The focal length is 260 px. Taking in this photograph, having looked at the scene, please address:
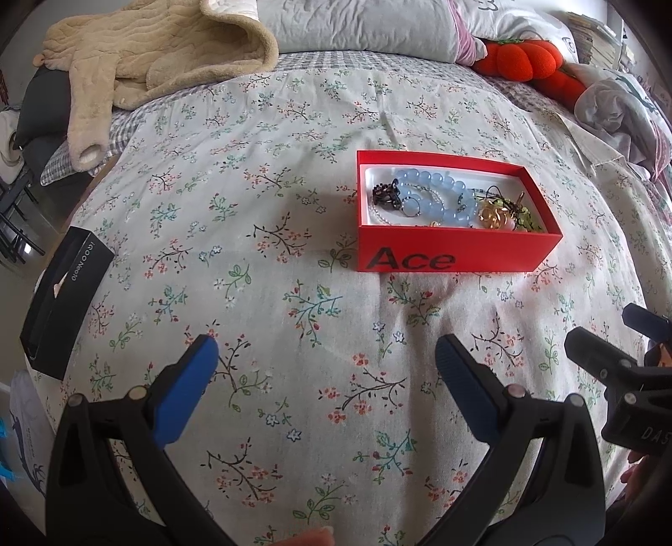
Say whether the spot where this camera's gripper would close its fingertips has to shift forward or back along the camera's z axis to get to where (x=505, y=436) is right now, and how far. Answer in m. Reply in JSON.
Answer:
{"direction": "back", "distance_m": 0.086}

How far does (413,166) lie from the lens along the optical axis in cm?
21.6

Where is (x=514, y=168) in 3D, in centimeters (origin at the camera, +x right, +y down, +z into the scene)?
(19.1, -9.7, 19.5)

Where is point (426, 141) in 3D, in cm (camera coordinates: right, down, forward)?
(13.6, -16.5, 29.8)

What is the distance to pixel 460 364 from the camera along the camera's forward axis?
84mm

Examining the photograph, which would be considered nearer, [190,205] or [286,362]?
[286,362]

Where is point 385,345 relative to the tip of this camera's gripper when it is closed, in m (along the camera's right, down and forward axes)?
(0.045, 0.025, 0.051)

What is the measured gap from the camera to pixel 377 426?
14.6cm

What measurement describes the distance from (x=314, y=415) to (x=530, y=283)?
22.4cm

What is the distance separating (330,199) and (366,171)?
0.178 ft

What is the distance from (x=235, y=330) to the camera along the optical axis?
0.19m

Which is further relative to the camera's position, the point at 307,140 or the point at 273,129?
the point at 273,129

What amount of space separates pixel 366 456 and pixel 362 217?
16.9 cm

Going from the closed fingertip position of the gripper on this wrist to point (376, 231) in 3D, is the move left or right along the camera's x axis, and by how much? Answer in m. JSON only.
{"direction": "right", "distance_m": 0.034}

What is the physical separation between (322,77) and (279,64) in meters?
0.17

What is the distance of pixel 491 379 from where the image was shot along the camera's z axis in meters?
0.07

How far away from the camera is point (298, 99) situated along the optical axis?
0.39m

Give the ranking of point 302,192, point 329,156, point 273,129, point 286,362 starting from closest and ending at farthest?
point 286,362 < point 302,192 < point 329,156 < point 273,129

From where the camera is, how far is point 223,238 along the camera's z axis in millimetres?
227

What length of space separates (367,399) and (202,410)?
0.12 m

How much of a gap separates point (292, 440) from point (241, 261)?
15.1 cm

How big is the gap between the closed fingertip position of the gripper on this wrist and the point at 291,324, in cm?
6.9

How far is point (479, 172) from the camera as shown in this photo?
0.21 metres

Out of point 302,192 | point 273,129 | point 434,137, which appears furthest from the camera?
point 273,129

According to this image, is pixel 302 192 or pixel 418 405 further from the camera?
pixel 302 192

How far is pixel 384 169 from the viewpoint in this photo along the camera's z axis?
0.22 meters

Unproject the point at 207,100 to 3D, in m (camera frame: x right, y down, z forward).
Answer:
(-0.234, -0.329, 0.402)
